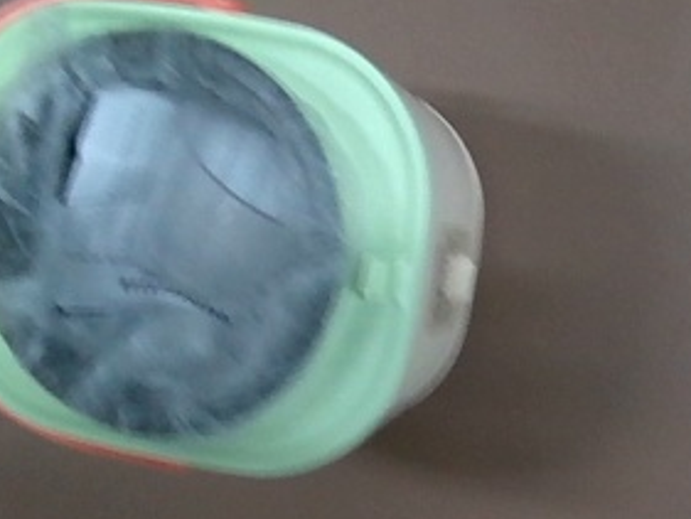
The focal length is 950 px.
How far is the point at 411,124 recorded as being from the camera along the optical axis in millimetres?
333

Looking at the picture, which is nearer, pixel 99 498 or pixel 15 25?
pixel 15 25

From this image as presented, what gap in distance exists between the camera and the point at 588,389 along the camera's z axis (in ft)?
1.53

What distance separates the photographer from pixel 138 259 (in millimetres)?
320

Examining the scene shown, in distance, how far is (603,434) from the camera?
1.520 ft

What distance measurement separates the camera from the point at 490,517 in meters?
0.48

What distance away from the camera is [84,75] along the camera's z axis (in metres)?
0.33

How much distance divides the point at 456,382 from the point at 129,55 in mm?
244

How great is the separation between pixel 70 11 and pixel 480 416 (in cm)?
26.6

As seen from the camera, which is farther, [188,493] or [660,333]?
[188,493]

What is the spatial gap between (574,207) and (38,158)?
252 mm

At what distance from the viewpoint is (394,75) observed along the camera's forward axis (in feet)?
1.63

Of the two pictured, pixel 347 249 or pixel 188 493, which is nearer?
pixel 347 249

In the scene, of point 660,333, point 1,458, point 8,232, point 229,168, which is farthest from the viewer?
point 1,458

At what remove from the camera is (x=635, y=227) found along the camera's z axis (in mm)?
458

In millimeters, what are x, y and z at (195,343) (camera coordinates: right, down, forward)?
(-47, 28, 316)

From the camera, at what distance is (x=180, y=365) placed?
0.32 meters

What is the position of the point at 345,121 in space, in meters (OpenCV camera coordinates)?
(0.001, -0.044, 0.323)

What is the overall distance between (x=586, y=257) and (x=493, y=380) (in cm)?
7.9

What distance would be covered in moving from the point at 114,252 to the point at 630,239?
0.831 feet

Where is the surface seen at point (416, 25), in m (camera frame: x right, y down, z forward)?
(0.037, -0.115, 0.492)

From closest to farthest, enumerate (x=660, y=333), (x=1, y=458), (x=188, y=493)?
(x=660, y=333)
(x=188, y=493)
(x=1, y=458)

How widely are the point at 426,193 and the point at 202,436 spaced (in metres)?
0.11
